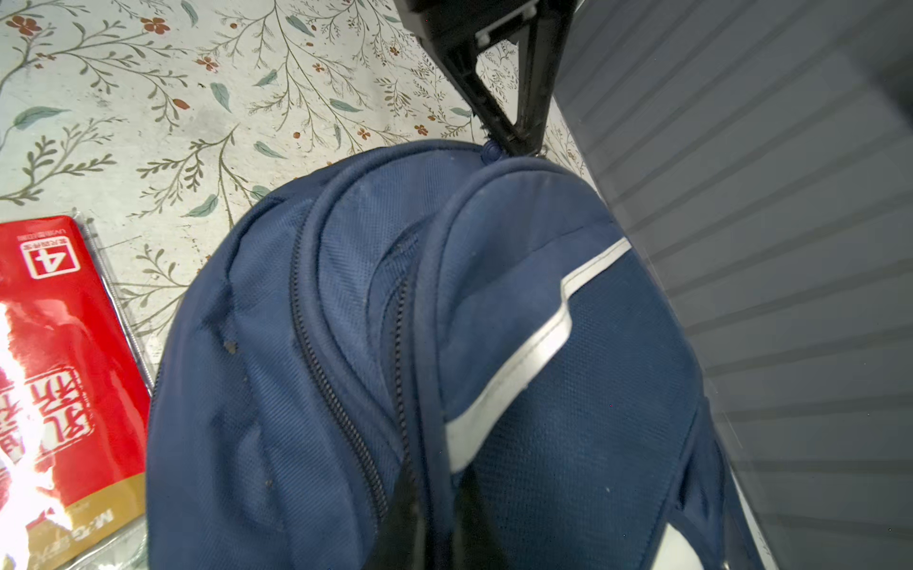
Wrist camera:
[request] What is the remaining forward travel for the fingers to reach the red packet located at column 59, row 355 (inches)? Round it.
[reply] 3 inches
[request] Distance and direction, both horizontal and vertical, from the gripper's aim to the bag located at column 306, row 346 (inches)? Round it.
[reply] 2 inches to the left, 1 inch up
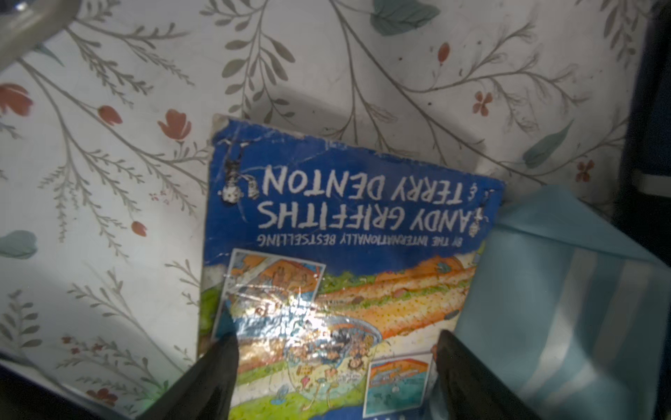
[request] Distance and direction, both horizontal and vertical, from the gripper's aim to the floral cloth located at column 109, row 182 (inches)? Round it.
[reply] 4 inches to the left, 2 inches up
